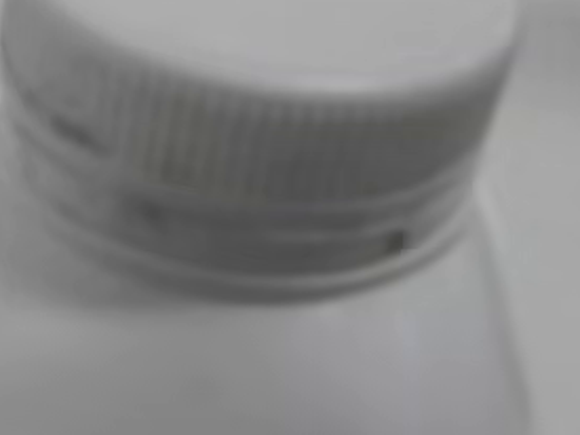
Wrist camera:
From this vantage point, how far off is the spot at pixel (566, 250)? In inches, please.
10.8

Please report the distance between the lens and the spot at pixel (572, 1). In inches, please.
16.7

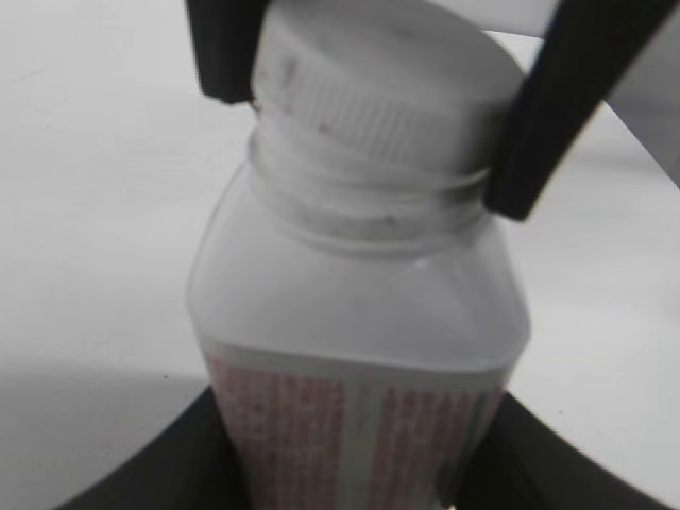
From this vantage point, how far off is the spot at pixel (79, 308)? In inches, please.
7.5

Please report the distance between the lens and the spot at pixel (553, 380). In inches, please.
7.4

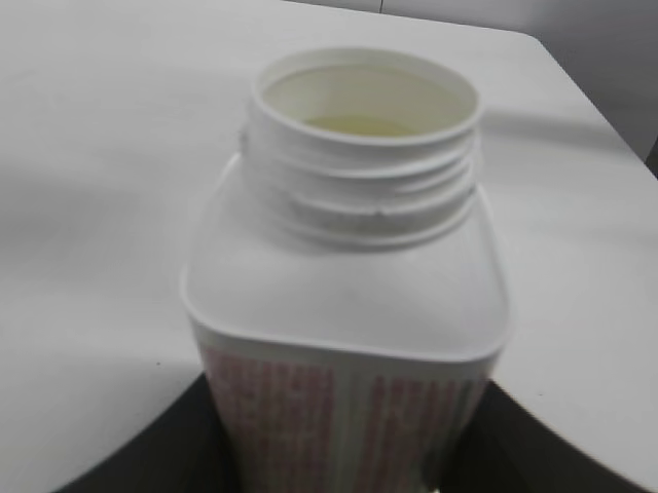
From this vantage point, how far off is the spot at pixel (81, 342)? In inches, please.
6.9

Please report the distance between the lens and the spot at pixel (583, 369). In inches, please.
7.5

